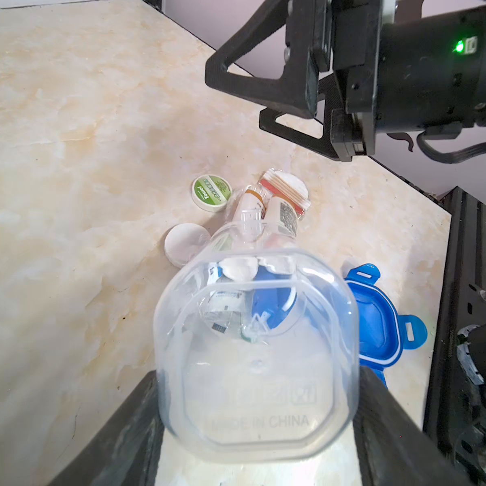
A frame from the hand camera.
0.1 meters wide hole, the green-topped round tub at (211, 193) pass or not Yes
